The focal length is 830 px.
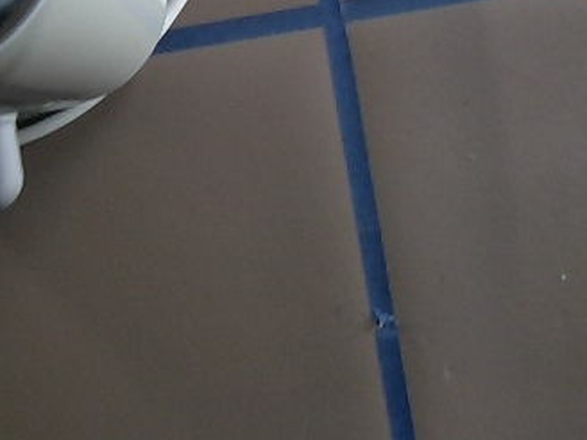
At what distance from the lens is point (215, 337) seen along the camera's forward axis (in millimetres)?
362

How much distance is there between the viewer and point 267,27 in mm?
348

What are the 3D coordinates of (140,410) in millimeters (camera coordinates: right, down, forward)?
(-67, 83, 365)

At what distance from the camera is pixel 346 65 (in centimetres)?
35.0

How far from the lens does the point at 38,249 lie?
357mm

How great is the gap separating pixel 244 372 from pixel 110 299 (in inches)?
2.60

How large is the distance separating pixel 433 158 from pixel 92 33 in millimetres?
172

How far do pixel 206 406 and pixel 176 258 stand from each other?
0.216ft

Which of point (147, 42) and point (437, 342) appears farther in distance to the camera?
point (437, 342)

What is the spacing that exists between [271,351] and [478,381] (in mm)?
89

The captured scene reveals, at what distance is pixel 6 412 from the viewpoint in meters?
0.365

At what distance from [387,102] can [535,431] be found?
15.3cm

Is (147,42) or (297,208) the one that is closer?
(147,42)

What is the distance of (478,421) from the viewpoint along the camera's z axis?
367 mm

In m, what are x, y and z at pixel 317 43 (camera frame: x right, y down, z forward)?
(0.010, -0.075, 0.349)

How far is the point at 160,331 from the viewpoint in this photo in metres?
0.362

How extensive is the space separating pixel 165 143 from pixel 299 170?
59 millimetres

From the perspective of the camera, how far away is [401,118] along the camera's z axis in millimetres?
353

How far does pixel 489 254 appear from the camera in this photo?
359 mm

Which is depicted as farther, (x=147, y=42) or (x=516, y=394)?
(x=516, y=394)

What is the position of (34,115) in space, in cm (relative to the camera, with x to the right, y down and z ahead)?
(-11.0, -4.4, 34.6)
